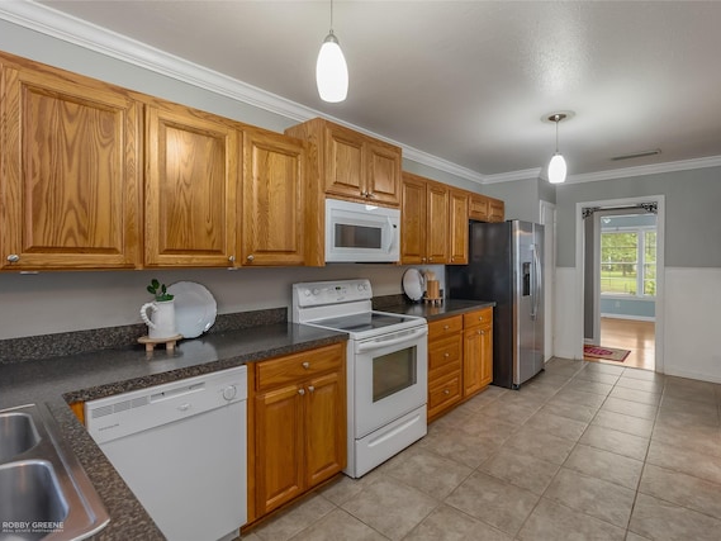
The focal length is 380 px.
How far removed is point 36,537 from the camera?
80 cm

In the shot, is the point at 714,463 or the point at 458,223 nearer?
the point at 714,463

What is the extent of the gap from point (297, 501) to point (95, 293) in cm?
152

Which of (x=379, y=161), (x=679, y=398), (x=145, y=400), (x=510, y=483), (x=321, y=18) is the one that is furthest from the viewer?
(x=679, y=398)

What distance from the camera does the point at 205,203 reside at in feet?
6.47

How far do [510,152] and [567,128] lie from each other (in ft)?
2.49

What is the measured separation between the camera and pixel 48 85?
1.52 meters

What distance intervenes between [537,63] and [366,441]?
8.05 ft

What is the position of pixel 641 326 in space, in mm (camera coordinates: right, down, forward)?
(5679, 1124, 7315)

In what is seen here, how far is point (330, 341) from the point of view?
2.16 m

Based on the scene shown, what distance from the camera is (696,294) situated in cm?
403

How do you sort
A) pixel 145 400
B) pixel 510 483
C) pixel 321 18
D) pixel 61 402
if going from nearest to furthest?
pixel 61 402 < pixel 145 400 < pixel 321 18 < pixel 510 483

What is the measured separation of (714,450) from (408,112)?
3.26m

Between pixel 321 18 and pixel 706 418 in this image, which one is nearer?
pixel 321 18

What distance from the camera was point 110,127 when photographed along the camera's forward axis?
1.67m

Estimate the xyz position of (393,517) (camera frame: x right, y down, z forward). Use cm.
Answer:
(18, 130, 197)

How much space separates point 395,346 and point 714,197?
13.5 feet

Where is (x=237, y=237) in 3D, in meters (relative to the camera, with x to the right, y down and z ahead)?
(-0.67, -0.18, 2.09)

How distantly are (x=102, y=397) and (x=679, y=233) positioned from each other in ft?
17.7

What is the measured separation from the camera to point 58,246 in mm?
1554

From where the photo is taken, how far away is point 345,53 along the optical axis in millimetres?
2049

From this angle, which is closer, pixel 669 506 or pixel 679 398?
pixel 669 506

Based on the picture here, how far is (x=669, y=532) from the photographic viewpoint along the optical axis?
1791 mm
